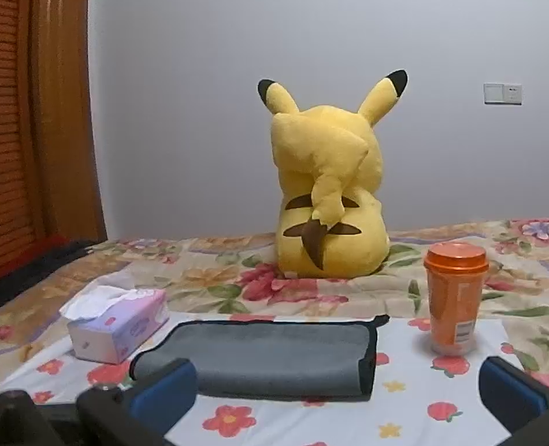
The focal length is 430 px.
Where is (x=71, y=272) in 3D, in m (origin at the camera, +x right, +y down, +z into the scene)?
(-0.502, 0.109, 0.962)

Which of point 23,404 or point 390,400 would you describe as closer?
point 23,404

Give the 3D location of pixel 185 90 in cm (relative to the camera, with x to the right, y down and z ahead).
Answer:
(-43.0, -62.3, 193.5)

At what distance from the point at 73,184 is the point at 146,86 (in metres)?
0.59

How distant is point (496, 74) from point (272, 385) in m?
1.68

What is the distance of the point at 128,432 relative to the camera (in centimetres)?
7.1

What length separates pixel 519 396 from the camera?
0.292ft

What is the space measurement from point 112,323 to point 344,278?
18.52 inches

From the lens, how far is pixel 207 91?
6.262ft

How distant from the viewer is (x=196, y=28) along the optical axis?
1856 millimetres

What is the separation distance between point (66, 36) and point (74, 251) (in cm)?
133.5

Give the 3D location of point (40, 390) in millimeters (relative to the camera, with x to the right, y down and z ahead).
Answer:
(-327, 213, 486)

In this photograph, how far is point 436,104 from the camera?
167.5 cm

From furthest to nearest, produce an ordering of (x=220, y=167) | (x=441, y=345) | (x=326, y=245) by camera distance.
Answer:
1. (x=220, y=167)
2. (x=326, y=245)
3. (x=441, y=345)

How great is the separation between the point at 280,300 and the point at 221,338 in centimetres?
21.0

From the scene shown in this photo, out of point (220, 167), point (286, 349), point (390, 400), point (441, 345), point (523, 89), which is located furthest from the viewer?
point (220, 167)

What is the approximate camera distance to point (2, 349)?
24.38 inches

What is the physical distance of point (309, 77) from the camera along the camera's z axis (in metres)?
1.79

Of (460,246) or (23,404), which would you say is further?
(460,246)

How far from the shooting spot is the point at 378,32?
1.67 m

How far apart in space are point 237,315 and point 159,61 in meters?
1.65

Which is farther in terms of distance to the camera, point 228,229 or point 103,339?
point 228,229

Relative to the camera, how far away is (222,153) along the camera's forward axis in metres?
1.96
